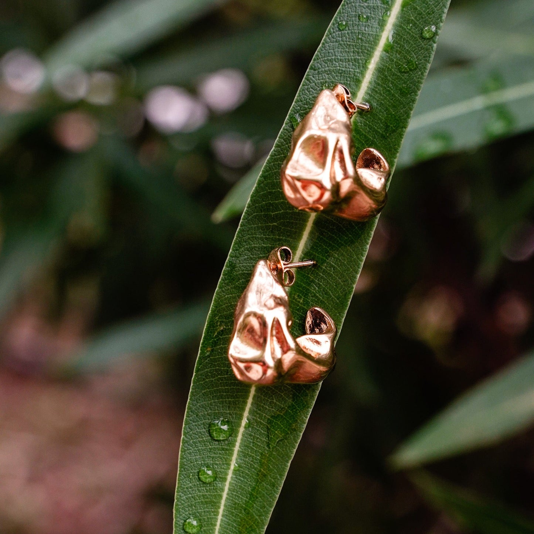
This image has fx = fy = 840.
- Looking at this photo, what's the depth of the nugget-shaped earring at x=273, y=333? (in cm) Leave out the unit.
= 12.8
